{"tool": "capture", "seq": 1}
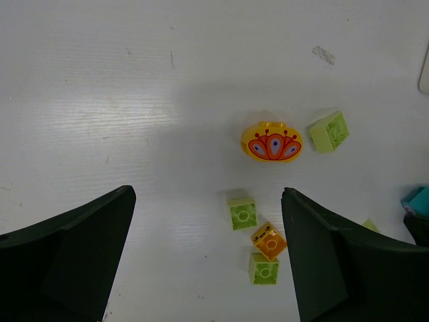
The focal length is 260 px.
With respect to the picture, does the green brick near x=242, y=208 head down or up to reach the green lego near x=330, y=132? up
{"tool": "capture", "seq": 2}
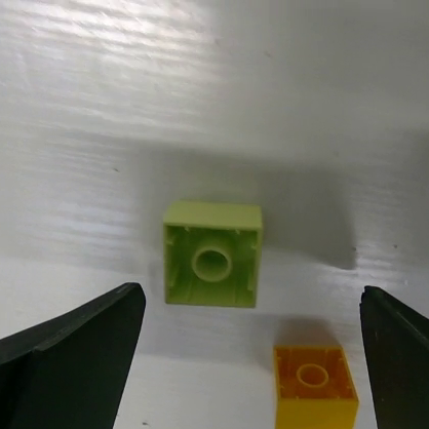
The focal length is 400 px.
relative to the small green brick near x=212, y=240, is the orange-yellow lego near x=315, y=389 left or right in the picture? right
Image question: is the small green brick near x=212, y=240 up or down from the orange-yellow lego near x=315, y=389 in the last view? up
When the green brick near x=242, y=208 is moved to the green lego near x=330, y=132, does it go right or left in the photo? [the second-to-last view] right
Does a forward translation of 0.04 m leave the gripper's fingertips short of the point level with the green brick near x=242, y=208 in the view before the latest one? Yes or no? yes
